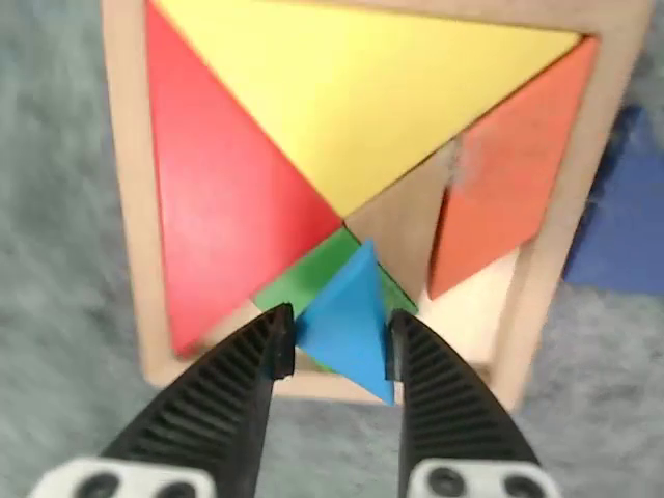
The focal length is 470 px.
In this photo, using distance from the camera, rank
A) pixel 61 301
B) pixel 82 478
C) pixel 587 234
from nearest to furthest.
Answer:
1. pixel 82 478
2. pixel 587 234
3. pixel 61 301

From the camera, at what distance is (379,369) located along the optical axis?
12.3cm

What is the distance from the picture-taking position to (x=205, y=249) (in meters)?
0.131

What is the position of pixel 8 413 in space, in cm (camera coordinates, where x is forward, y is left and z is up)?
(17.1, 12.3, -6.0)

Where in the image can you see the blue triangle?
(349,310)

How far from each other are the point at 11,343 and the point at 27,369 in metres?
0.011

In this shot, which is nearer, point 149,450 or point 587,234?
point 149,450

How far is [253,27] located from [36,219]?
8.7 cm

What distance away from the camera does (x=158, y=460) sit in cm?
7.8

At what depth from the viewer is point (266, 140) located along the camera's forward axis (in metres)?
0.117

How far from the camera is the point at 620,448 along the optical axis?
169 millimetres

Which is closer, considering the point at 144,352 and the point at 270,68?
the point at 270,68

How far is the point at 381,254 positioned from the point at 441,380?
0.136ft

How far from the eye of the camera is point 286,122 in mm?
115

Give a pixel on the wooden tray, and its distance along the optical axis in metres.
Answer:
(125,208), 0.126 metres

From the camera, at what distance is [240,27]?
0.350ft

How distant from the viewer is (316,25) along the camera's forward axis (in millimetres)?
106

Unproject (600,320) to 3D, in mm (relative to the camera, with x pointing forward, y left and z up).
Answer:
(147, -81, -22)

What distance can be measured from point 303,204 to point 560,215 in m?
0.068
